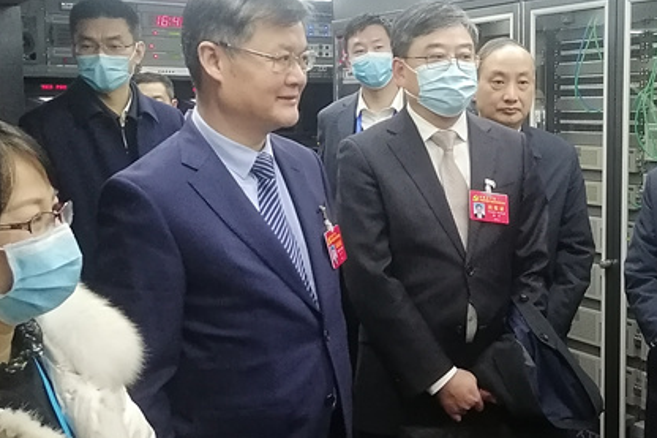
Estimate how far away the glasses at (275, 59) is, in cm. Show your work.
Edge pixels: (218, 44), (309, 52)
Real span ~ 15.0 cm
Span in the image = sqrt((309 - 218)**2 + (52 - 44)**2) = 91 px
Focal length ~ 980 px
Distance = focal length * real span / span in the image = 980 * 15.0 / 91 = 161.5 cm
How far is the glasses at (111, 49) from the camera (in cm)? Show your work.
Edge pixels: (75, 47), (134, 49)
Real span ~ 15.5 cm
Span in the image = sqrt((134 - 75)**2 + (49 - 47)**2) = 59 px
Distance = focal length * real span / span in the image = 980 * 15.5 / 59 = 257.5 cm
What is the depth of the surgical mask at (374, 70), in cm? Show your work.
Edge pixels: (351, 70), (392, 70)
Real span ~ 12.0 cm
Span in the image = 392 - 351 = 41 px
Distance = focal length * real span / span in the image = 980 * 12.0 / 41 = 286.8 cm
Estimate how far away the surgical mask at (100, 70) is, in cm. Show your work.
Edge pixels: (78, 73), (132, 73)
Real span ~ 13.7 cm
Span in the image = 132 - 78 = 54 px
Distance = focal length * real span / span in the image = 980 * 13.7 / 54 = 248.6 cm
